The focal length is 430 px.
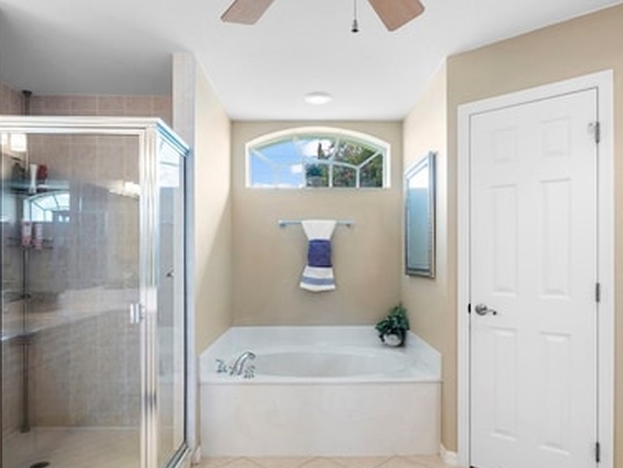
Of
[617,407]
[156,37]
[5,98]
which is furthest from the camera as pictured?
[5,98]

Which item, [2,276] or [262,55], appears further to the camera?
[262,55]

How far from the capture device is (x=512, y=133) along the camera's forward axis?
95.5 inches

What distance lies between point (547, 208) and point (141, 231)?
6.99 ft

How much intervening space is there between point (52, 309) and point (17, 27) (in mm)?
1534

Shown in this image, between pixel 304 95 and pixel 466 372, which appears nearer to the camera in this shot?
pixel 466 372

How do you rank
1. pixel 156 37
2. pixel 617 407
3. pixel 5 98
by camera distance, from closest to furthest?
pixel 617 407
pixel 156 37
pixel 5 98

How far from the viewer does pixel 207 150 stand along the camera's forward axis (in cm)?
312

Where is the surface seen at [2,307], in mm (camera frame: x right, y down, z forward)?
(-1535, 373, 2177)

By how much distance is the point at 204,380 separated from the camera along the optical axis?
275 cm

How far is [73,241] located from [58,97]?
5.37 ft

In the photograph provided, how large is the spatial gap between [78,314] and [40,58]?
5.29 ft

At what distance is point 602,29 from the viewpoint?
7.13ft

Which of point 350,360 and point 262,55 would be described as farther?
point 350,360

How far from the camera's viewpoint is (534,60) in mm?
2371

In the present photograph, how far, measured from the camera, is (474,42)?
251 centimetres

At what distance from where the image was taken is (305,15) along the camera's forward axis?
7.36 feet

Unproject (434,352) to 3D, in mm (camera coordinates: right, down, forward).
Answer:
(834, 804, 2864)

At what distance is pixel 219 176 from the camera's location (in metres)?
3.52

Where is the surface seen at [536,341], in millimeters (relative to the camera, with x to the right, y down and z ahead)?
(1214, 581, 2285)

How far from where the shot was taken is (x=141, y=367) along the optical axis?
87.5 inches

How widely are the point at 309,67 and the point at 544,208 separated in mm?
1658

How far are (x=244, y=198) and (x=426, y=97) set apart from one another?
180cm
